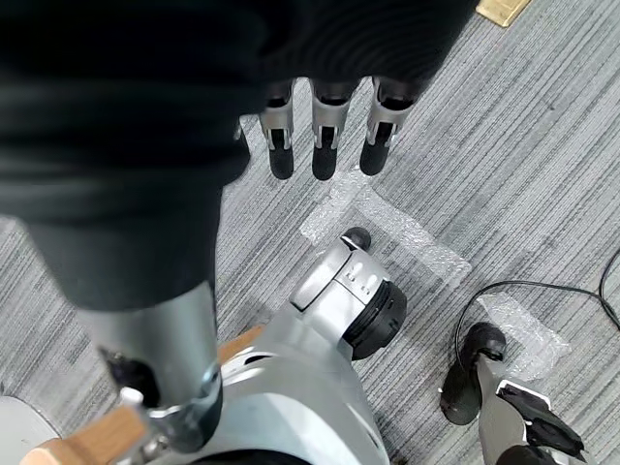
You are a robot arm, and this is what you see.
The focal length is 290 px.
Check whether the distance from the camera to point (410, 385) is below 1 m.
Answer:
Yes
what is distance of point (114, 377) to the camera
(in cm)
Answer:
6.8 cm
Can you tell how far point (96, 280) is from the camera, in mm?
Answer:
56 mm
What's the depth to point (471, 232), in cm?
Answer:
58.6 cm
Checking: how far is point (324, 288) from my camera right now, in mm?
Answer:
280 mm
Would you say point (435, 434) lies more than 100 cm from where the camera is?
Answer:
No
